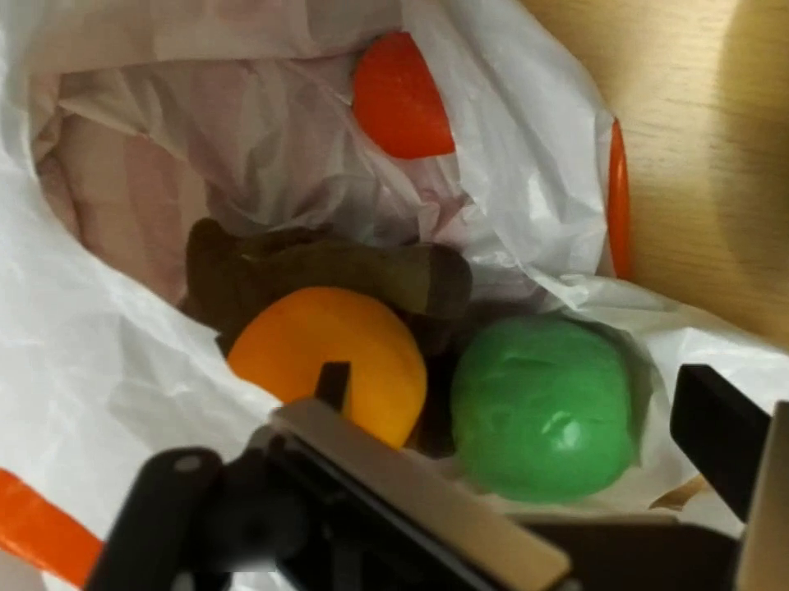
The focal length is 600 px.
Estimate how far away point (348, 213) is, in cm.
26.8
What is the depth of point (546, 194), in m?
0.211
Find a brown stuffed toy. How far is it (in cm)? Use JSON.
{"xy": [334, 262], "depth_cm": 24.1}
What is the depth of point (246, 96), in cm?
24.9
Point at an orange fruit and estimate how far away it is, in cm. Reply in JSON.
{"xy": [301, 337], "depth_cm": 20.6}
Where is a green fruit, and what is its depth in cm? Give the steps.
Location: (542, 418)
Edges: (540, 314), (549, 503)
Apparent size = sqrt((549 - 540)^2 + (503 - 314)^2) = 189 px
Real size ≈ 7.6 cm
Depth = focal length * real size / apparent size = 600 * 7.6 / 189 = 24.1 cm
